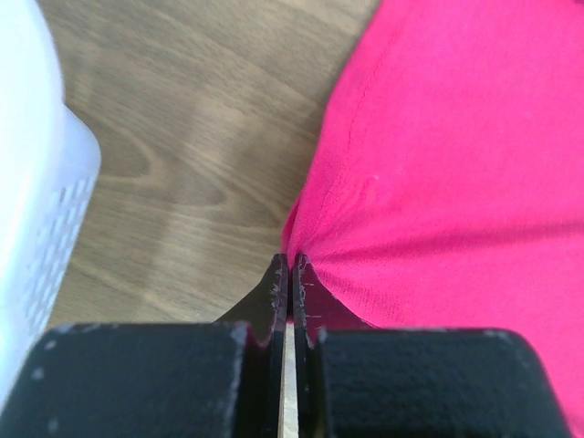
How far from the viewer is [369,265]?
0.150m

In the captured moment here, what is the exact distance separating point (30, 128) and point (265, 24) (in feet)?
0.405

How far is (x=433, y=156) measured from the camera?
0.478ft

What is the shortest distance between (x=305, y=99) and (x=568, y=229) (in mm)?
131

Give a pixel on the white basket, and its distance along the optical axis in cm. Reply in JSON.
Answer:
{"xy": [27, 210], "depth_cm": 5.6}

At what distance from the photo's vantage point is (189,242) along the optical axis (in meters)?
0.164

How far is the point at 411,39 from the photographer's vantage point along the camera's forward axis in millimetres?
141

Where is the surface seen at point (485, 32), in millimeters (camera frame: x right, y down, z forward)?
(77, -73, 141)

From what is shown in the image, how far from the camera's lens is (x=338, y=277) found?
0.491ft

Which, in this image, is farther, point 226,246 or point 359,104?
point 226,246

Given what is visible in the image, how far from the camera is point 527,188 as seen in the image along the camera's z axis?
0.500ft

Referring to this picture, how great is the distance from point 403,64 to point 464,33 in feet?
0.088

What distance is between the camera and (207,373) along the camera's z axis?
32mm

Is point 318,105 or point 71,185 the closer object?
point 71,185

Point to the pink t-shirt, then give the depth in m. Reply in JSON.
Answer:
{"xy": [457, 164], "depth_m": 0.147}

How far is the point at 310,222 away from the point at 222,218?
44 millimetres

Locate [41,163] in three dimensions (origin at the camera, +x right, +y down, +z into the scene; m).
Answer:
(-0.039, -0.008, 0.055)

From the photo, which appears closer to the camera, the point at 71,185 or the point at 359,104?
the point at 71,185

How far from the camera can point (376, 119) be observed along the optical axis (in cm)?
14.3
